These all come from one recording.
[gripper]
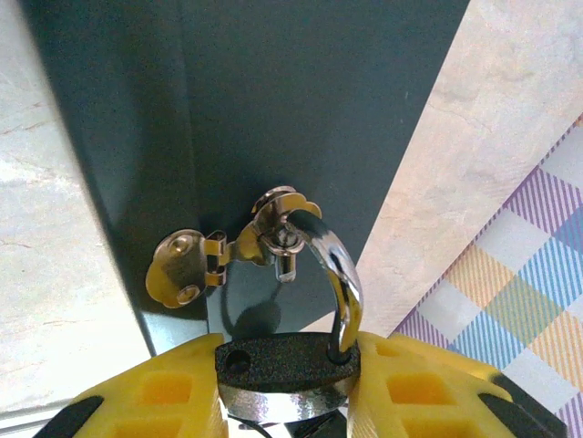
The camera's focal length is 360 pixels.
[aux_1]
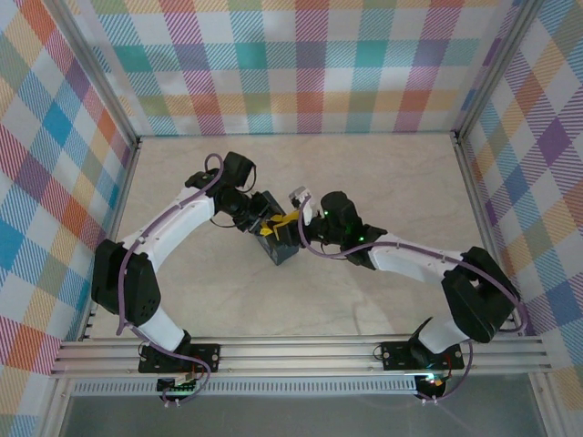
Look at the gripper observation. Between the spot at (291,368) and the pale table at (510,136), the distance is 20 inches.
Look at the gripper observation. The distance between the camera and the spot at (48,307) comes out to 9 inches.
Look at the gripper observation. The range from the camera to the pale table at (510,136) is 18 inches.
